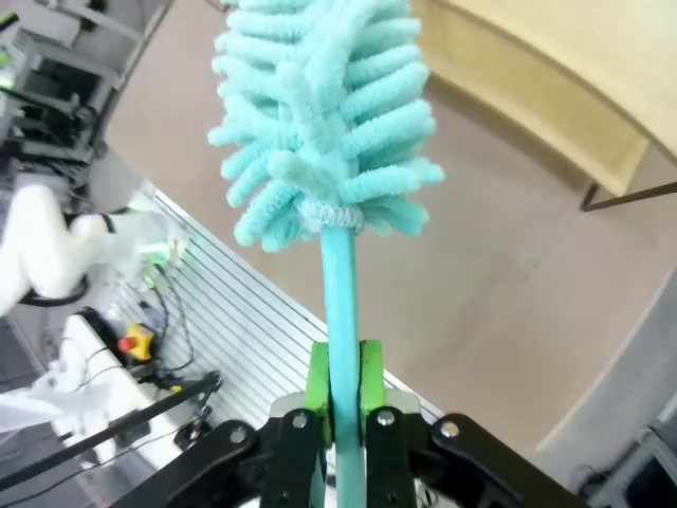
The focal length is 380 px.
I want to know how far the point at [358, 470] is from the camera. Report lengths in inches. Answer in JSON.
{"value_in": 5.3}
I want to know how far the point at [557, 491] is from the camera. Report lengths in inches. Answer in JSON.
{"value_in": 3.0}
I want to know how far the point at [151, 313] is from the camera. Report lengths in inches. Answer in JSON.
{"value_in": 38.3}
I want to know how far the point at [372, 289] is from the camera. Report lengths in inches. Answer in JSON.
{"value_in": 25.0}
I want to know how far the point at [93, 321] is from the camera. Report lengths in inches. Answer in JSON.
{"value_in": 40.9}
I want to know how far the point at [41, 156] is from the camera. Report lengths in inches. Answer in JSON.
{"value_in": 70.6}
